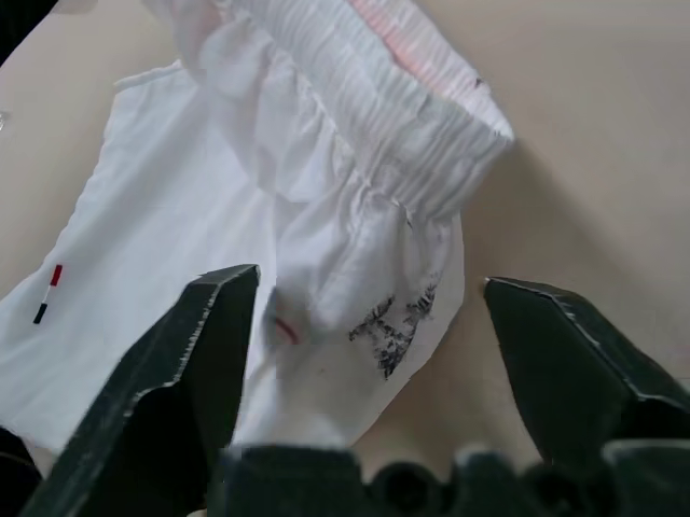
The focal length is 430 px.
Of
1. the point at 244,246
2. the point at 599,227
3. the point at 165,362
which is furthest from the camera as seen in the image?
the point at 244,246

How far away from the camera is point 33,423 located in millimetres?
205

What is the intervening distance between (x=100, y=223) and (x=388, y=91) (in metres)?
0.226

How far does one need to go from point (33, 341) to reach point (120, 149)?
0.129 metres

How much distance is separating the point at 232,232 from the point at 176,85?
133 millimetres

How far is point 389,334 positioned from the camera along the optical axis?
0.093m

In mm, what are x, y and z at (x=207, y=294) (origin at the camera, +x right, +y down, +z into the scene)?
(-22, 7, 72)

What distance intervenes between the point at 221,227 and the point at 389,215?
0.466ft

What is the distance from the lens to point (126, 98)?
296mm

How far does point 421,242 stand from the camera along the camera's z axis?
0.291 feet

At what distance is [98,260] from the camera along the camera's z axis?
240mm

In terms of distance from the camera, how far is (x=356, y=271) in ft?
0.276

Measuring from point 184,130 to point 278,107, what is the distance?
0.169 metres

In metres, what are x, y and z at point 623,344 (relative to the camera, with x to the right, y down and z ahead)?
(0.044, 0.014, 0.065)

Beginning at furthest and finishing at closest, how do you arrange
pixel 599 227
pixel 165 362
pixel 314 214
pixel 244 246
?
pixel 244 246, pixel 599 227, pixel 314 214, pixel 165 362

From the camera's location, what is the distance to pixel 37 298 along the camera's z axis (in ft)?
0.795

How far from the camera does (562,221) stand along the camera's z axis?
0.130 meters

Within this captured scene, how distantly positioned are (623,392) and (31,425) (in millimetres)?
248

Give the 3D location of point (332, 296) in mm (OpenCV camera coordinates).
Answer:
(-1, 8, 86)

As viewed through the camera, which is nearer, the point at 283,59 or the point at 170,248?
the point at 283,59

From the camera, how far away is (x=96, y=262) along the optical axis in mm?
240

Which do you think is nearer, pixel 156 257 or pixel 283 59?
pixel 283 59

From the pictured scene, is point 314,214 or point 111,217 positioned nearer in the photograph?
point 314,214
